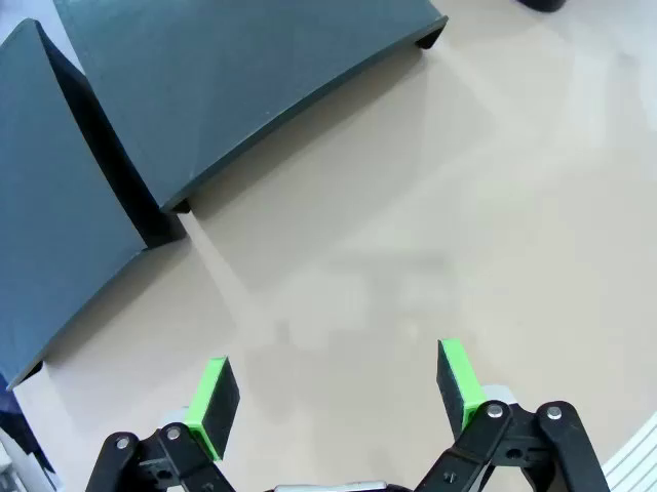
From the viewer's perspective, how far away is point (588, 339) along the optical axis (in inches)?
8.55

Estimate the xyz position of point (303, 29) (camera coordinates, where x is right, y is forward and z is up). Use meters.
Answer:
(-0.017, 0.194, 0.134)

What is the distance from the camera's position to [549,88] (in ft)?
0.78

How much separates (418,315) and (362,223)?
0.235 feet

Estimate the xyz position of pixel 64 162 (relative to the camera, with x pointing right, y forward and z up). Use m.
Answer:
(-0.181, 0.200, 0.061)

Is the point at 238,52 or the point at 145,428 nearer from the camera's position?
the point at 238,52

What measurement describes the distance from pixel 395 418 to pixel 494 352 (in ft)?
0.27

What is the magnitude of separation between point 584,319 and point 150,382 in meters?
0.34

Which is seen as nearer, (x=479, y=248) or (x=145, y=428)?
(x=479, y=248)

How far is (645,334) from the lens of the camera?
0.21 meters

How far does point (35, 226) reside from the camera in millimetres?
204

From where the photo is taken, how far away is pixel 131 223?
20.3 cm

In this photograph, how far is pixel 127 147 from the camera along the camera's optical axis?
0.665ft

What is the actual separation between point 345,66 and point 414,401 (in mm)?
216

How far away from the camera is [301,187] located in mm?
260

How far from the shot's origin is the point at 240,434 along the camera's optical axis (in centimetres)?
24.9

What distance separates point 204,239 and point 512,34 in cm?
30.1

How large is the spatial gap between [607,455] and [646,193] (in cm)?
21.1

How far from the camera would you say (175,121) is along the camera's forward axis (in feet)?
0.66

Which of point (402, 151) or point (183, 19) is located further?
point (402, 151)

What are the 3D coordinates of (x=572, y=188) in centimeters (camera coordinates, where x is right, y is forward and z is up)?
(17.6, 22.9, 4.7)
